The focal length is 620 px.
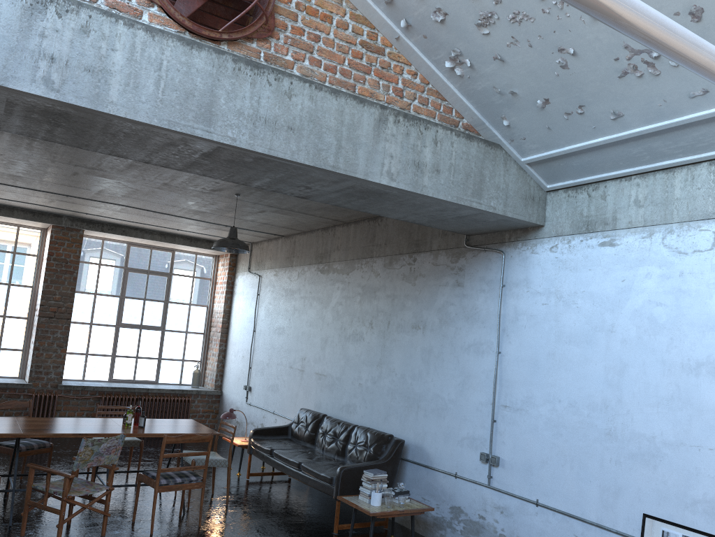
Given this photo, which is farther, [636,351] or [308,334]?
[308,334]

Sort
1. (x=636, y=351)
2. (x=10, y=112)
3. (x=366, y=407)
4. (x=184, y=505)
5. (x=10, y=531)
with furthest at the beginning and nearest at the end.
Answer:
1. (x=366, y=407)
2. (x=184, y=505)
3. (x=10, y=531)
4. (x=636, y=351)
5. (x=10, y=112)

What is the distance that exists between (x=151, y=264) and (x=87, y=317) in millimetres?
1629

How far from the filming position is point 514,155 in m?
5.92

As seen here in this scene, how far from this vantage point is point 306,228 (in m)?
10.4

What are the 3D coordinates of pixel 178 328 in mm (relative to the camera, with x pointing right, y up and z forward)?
(-3839, -1280, 13272)

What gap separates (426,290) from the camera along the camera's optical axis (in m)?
7.61

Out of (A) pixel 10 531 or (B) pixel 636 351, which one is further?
(A) pixel 10 531

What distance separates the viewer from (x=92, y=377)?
12.3 meters

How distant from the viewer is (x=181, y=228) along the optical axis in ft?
38.3

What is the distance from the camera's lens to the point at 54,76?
3.83 metres

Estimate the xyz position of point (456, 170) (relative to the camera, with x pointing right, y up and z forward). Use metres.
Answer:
(0.89, 0.88, 5.57)

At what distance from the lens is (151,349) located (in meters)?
13.0

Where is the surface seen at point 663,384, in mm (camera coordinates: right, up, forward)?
(2428, -917, 4911)

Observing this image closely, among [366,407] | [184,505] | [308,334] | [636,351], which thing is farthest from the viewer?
[308,334]

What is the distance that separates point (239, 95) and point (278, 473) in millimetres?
6352

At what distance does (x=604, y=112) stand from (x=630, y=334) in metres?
1.85

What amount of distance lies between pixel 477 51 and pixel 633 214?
1937 mm

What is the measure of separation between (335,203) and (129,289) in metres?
8.15

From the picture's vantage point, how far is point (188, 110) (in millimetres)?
4279

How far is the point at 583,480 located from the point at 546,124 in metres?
3.11

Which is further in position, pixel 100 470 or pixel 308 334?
pixel 308 334

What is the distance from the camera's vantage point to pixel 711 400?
458 centimetres
